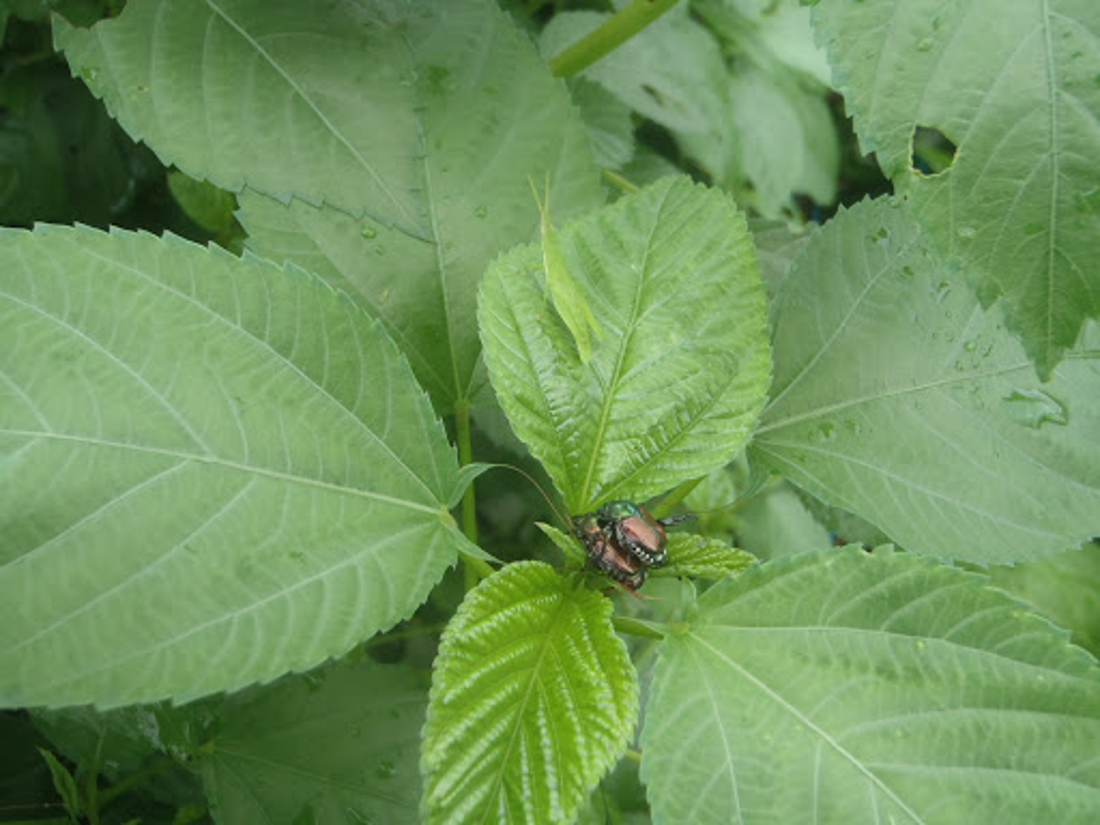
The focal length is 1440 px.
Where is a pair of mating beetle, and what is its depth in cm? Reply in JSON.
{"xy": [624, 540], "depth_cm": 19.9}
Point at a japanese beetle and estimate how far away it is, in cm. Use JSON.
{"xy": [637, 529], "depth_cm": 20.0}
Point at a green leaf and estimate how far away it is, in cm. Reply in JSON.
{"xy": [643, 351], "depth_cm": 20.5}
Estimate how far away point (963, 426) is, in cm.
21.8
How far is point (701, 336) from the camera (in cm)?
20.5
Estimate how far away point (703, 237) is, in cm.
20.6
